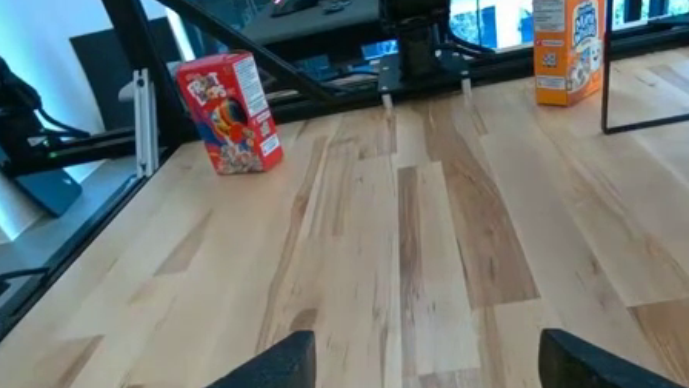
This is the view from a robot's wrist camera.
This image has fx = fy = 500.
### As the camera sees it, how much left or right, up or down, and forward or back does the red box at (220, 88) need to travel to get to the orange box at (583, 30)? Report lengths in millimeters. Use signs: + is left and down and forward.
(-385, -62, -2)

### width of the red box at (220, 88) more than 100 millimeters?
no

